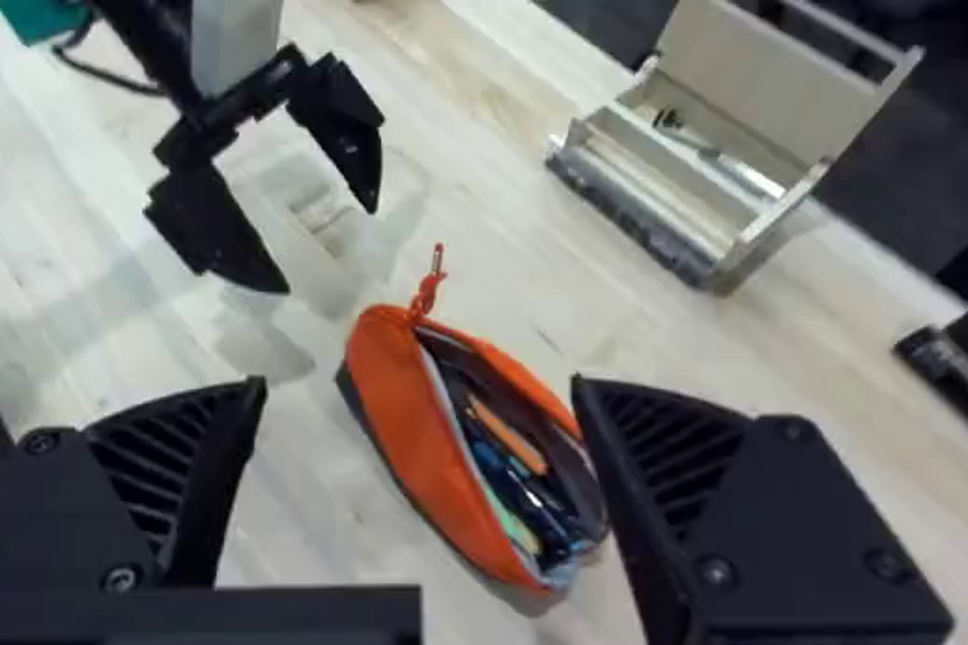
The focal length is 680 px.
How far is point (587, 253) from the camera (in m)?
0.617
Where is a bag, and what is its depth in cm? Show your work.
Pixel: (415, 401)
Edge pixels: (371, 305), (576, 565)
Size in pixels = sqrt((576 - 371)**2 + (565 - 305)**2) = 331 px
True size ~ 21.9 cm
Distance = focal length * true size / size in pixels = 680 * 21.9 / 331 = 45.0 cm
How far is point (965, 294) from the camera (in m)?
1.440
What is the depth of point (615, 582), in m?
0.470
